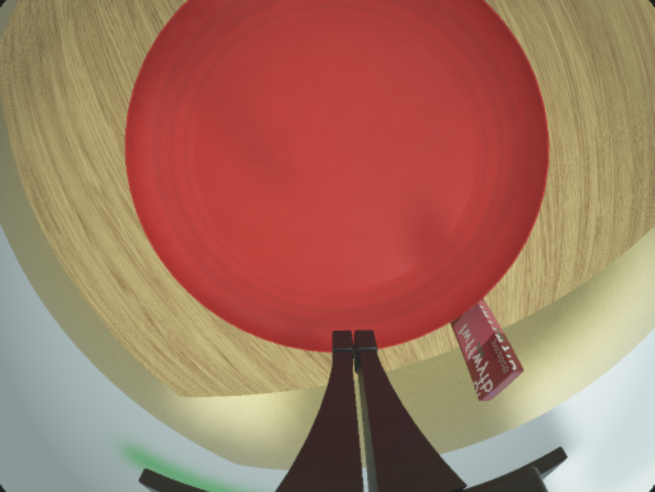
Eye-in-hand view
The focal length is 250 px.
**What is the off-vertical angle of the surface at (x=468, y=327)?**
0 degrees

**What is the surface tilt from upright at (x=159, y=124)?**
58 degrees

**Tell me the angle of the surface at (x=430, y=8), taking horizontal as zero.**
28 degrees

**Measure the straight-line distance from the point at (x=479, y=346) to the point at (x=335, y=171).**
6 inches

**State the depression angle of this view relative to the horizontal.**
62 degrees

